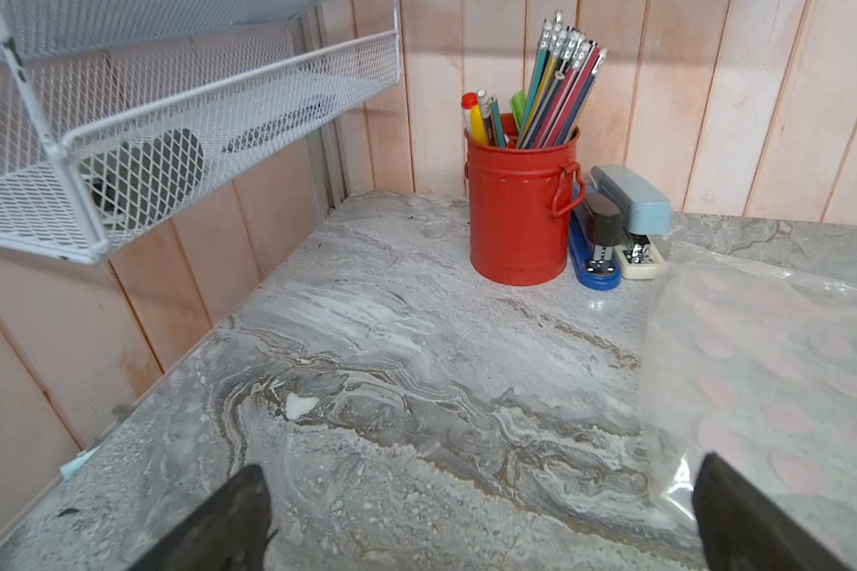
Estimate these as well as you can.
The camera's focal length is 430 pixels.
* **sideways alignment to the red pencil cup at (520,211):** 3.0 cm right
* **forward distance from the gripper tips along the approach axis to the red pencil cup at (520,211):** 23.8 cm
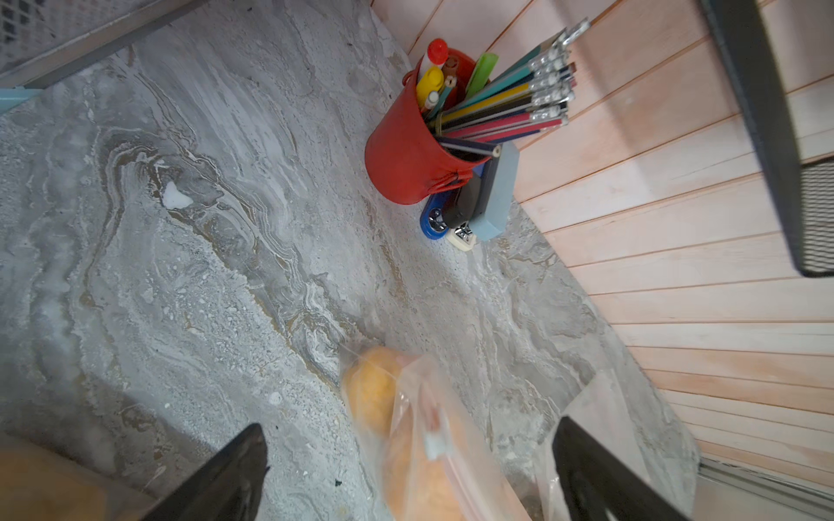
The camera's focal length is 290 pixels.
* **sideways alignment to the grey stapler at (493,193):** 9.4 cm right
* **forward distance from the gripper tips along the approach axis to the grey stapler at (493,193):** 26.3 cm
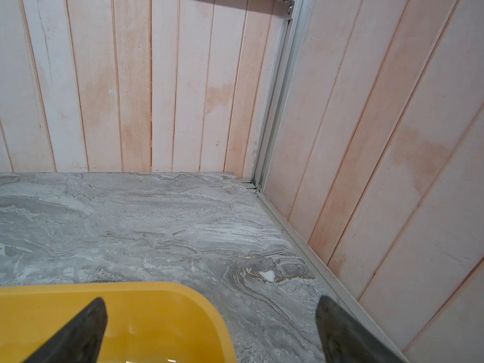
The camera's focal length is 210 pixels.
* **sideways alignment to the yellow tray at (18,317):** 15.5 cm left
* **forward distance from the gripper tips along the approach axis to the yellow tray at (18,317):** 4.5 cm
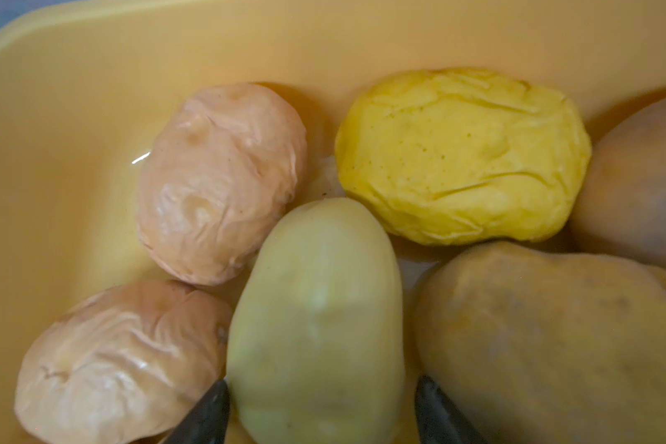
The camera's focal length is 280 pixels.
* **sideways alignment to the smooth greenish-yellow potato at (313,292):** 0.4 cm left
* **forward distance from the gripper tips along the approach axis to the yellow rectangular plastic tray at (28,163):** 5.6 cm
